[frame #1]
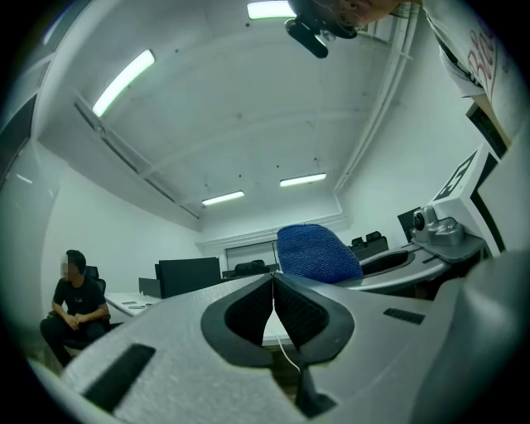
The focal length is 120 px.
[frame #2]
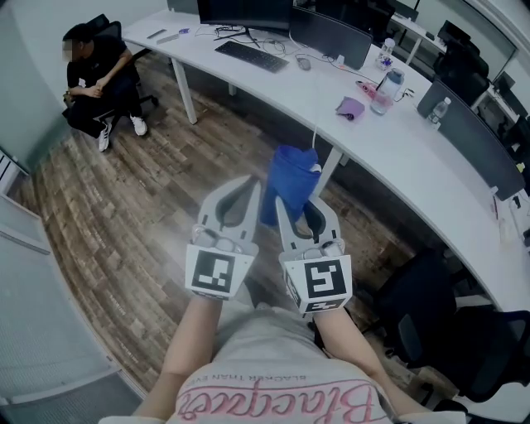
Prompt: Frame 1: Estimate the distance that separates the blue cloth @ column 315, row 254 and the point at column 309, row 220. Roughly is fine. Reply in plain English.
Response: About 3.8 m, straight-line.

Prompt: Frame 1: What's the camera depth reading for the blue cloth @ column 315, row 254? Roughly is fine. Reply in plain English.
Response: Maybe 0.1 m.

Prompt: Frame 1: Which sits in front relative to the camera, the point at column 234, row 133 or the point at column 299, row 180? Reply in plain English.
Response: The point at column 234, row 133 sits closer.

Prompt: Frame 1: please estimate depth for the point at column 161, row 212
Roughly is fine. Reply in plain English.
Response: Looks like 2.8 m.

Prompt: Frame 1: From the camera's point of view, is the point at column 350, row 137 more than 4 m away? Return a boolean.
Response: false

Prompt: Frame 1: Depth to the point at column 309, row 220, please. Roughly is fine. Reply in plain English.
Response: Depth: 3.7 m.

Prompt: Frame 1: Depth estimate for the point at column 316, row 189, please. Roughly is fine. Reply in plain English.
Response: Estimated at 4.1 m.

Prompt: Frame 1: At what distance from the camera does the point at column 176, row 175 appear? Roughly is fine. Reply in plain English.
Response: Roughly 2.8 m from the viewpoint.

